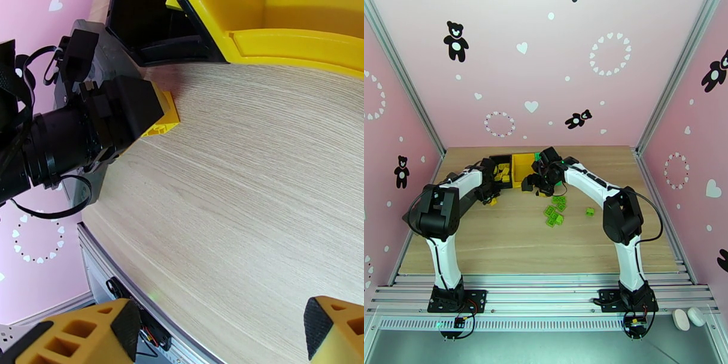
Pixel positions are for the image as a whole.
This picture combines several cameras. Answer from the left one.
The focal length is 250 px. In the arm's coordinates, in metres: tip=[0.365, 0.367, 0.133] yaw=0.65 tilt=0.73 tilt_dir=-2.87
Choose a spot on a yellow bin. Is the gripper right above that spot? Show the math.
Yellow bin: pixel (306, 45)
Going straight down, the gripper lands at: (323, 223)
Gap right in the image ≈ 0.001 m
Gap up in the image ≈ 0.120 m
Image right, in the arm's axes = (cos(yaw), sin(yaw)) = (cos(0.65), sin(0.65)) = (0.796, 0.605)
Image up, in the arm's axes = (-sin(yaw), cos(yaw)) = (-0.605, 0.796)
Move = gap right × image right + gap up × image up = 0.001 × (0.796, 0.605) + 0.120 × (-0.605, 0.796) = (-0.072, 0.096) m
New position = tip + move = (0.365, 0.367) + (-0.072, 0.096) = (0.293, 0.463) m
Distance to move = √((-0.072)² + 0.096²) = 0.120 m
Lined up (within 0.02 m)? 0.120 ≥ 0.02, so no
